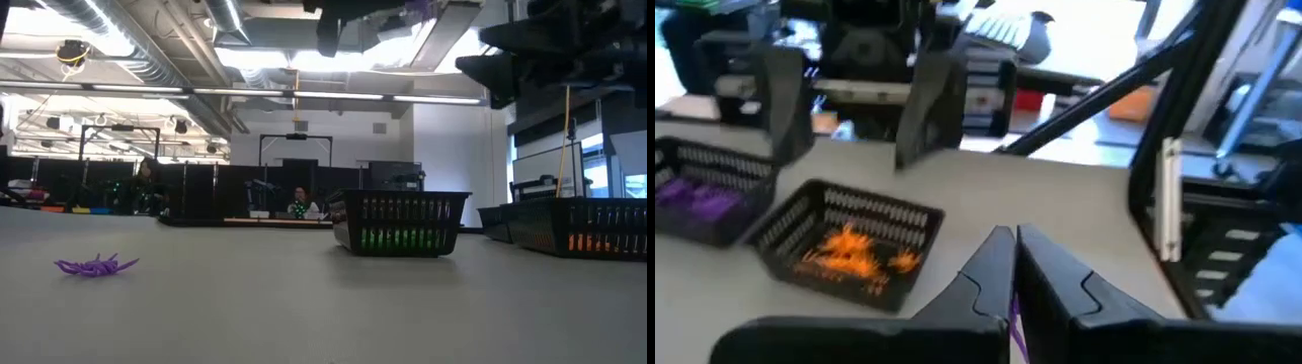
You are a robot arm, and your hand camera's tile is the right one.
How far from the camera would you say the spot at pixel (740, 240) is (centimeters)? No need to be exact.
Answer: Maybe 38 centimeters.
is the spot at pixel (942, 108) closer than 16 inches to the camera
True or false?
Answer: true
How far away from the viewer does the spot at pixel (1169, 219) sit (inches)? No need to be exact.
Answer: I'd say 19 inches.
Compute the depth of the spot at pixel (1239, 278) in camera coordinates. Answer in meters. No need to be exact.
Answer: Approximately 0.61 meters.
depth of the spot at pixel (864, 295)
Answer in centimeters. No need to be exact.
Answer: 33 centimeters, roughly.
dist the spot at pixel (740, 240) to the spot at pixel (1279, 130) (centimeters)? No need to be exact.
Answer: My estimate is 301 centimeters.
